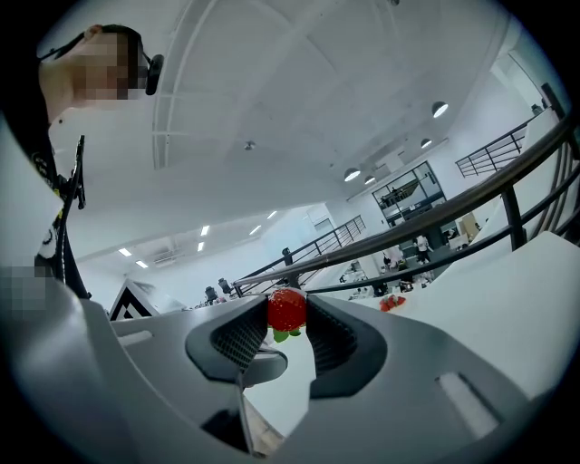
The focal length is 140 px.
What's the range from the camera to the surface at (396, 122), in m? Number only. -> 3.5
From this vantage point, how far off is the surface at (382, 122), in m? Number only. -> 3.4
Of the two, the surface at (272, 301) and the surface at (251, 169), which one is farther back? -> surface at (251, 169)
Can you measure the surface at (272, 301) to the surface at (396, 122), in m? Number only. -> 6.6
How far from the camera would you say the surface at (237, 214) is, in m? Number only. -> 2.7
